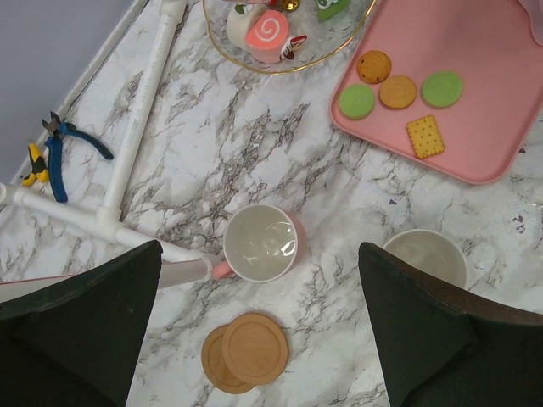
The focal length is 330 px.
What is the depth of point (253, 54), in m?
0.45
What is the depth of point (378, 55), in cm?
41.8
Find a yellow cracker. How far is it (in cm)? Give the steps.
Position in the image: (422, 131)
Opposite edges: (419, 119), (432, 155)
Size in pixels = √((432 - 419)² + (155 - 119)²) = 38 px
True size ≈ 4.7 cm
Distance from the camera = focal length · true size / size in pixels = 330 · 4.7 / 38 = 40.8 cm
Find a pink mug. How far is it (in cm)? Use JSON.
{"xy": [265, 241], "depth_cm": 43.7}
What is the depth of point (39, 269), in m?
0.55
